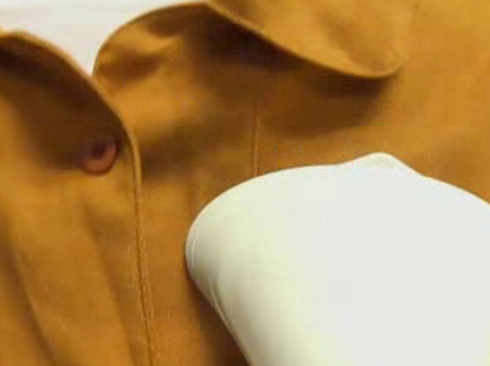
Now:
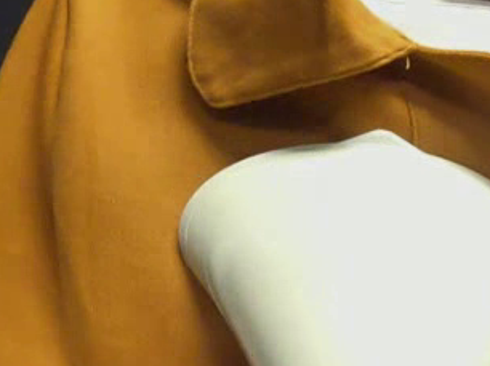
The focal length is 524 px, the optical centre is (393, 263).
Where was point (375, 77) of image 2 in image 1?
out of view
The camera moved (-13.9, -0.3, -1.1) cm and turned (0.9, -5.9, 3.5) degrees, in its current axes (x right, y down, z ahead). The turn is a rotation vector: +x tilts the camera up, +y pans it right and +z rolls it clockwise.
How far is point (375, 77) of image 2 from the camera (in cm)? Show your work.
Same point in image 1: out of view, so can't triangulate
Depth ≈ 15.0 cm
